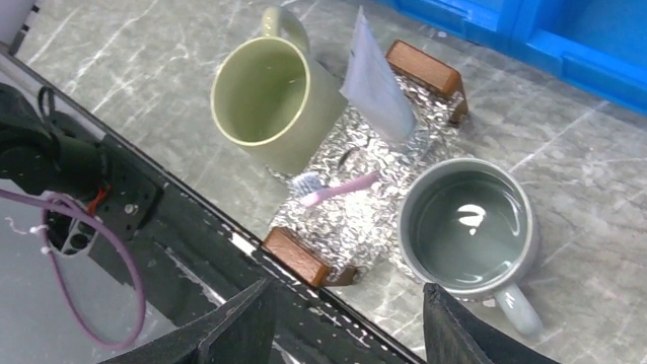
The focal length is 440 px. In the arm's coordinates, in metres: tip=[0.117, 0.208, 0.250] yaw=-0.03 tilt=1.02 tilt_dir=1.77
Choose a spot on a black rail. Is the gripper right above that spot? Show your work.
Black rail: at (332, 329)
Going straight down, the gripper lands at: (455, 286)
Gap right in the image ~ -0.113 m
Gap up in the image ~ -0.039 m
Image right, in the arm's axes = (cos(yaw), sin(yaw)) = (cos(-0.03), sin(-0.03)) = (1.000, -0.030)
Image up, in the arm's axes = (-sin(yaw), cos(yaw)) = (0.030, 1.000)
Move = gap right * image right + gap up * image up = -0.113 * (1.000, -0.030) + (-0.039) * (0.030, 1.000) = (-0.114, -0.036) m
New position = tip + move = (0.117, 0.208) + (-0.114, -0.036) = (0.003, 0.172) m
Length of the move = sqrt((-0.114)**2 + (-0.036)**2) = 0.120 m
Lined up (within 0.02 m)? 0.120 >= 0.02, so no
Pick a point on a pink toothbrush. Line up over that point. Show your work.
Pink toothbrush: at (338, 188)
Going straight down, the gripper lands at: (455, 286)
Gap right in the image ~ -0.072 m
Gap up in the image ~ 0.073 m
Image right, in the arm's axes = (cos(yaw), sin(yaw)) = (cos(-0.03), sin(-0.03)) = (1.000, -0.030)
Image up, in the arm's axes = (-sin(yaw), cos(yaw)) = (0.030, 1.000)
Move = gap right * image right + gap up * image up = -0.072 * (1.000, -0.030) + 0.073 * (0.030, 1.000) = (-0.070, 0.075) m
New position = tip + move = (0.117, 0.208) + (-0.070, 0.075) = (0.047, 0.283) m
Length of the move = sqrt((-0.070)**2 + 0.075**2) = 0.103 m
Lined up before moving (within 0.02 m)? 0.103 >= 0.02, so no
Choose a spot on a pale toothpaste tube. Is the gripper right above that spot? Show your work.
Pale toothpaste tube: at (377, 84)
Going straight down, the gripper lands at: (455, 286)
Gap right in the image ~ -0.024 m
Gap up in the image ~ 0.122 m
Image right, in the arm's axes = (cos(yaw), sin(yaw)) = (cos(-0.03), sin(-0.03)) = (1.000, -0.030)
Image up, in the arm's axes = (-sin(yaw), cos(yaw)) = (0.030, 1.000)
Move = gap right * image right + gap up * image up = -0.024 * (1.000, -0.030) + 0.122 * (0.030, 1.000) = (-0.020, 0.123) m
New position = tip + move = (0.117, 0.208) + (-0.020, 0.123) = (0.097, 0.331) m
Length of the move = sqrt((-0.020)**2 + 0.123**2) = 0.125 m
Lined up (within 0.02 m)? 0.125 >= 0.02, so no
